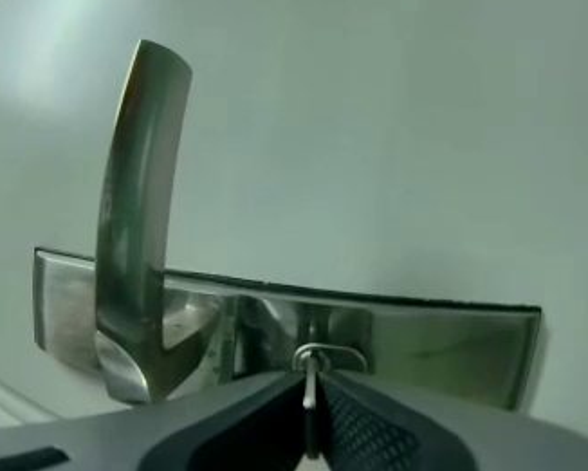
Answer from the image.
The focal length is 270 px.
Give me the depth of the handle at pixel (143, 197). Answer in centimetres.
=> 8 centimeters.
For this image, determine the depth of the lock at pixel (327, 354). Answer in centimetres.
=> 14 centimeters.
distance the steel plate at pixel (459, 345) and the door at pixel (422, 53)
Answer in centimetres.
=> 17 centimeters.
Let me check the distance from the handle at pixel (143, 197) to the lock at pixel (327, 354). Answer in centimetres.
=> 11 centimeters.
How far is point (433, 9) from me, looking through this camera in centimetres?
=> 14 centimeters.
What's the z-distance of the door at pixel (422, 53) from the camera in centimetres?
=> 14 centimeters.
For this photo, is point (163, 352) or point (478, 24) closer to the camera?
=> Point (163, 352).
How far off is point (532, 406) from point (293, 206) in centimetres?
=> 20 centimeters.
